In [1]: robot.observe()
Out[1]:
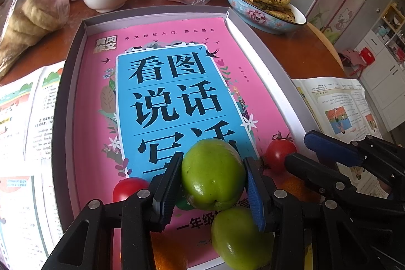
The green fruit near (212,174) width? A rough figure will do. It measures about 4 centimeters.
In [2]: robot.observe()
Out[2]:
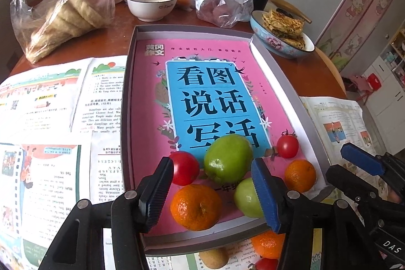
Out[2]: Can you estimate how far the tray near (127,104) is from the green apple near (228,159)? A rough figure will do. Around 12 centimeters, point to point.
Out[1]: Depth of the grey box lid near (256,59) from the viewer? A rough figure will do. About 21 centimeters from the camera.
